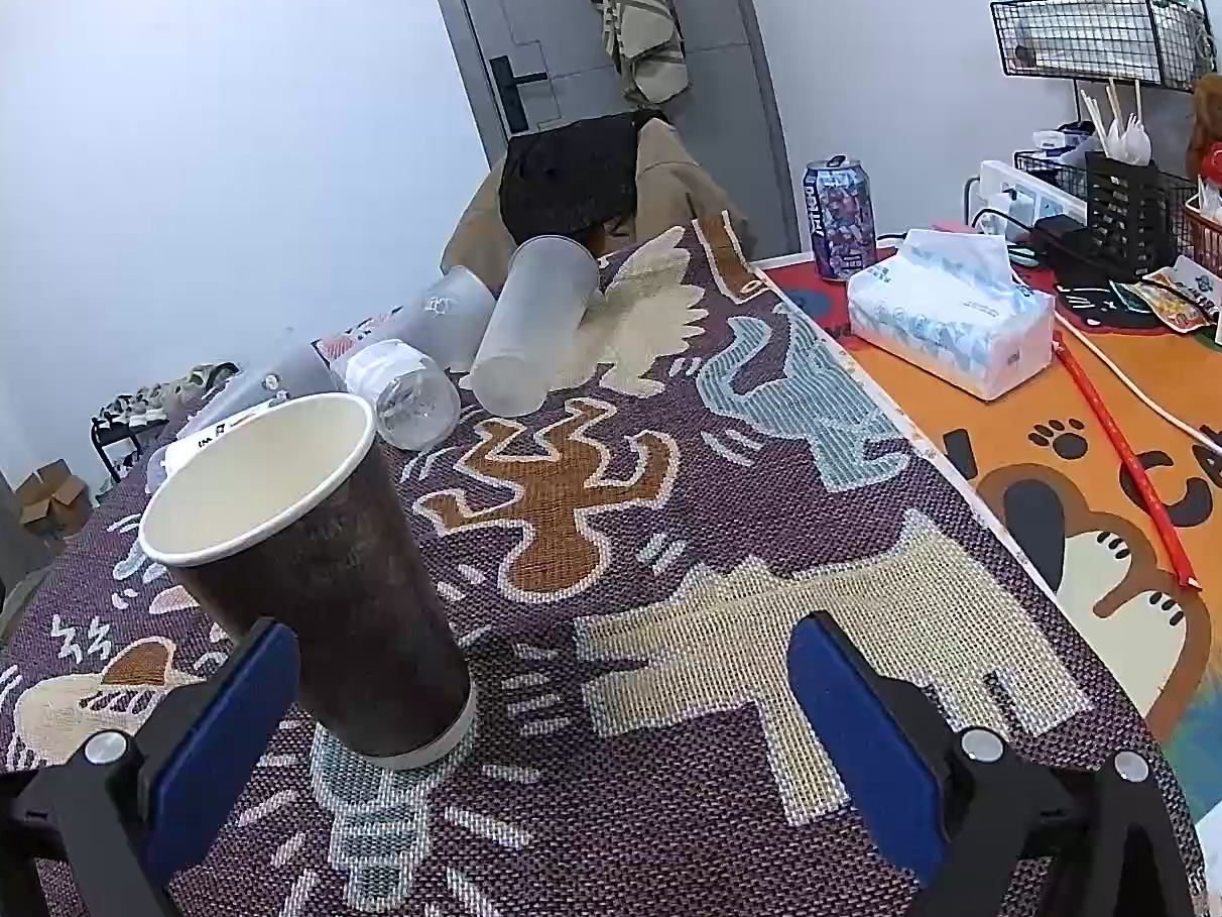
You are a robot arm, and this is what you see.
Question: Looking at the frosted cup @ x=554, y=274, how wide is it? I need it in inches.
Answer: About 2.7 inches.

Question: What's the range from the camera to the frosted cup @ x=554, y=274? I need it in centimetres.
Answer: It's roughly 53.2 centimetres from the lens.

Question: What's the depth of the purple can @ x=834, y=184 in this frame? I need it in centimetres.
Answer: Its depth is about 47.9 centimetres.

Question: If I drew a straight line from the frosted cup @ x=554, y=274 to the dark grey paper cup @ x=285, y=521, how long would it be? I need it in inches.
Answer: approx 16.7 inches

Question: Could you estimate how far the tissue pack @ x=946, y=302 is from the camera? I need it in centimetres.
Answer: About 33.4 centimetres from the camera.

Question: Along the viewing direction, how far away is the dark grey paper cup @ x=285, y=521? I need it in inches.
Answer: It's roughly 5.9 inches from the lens.

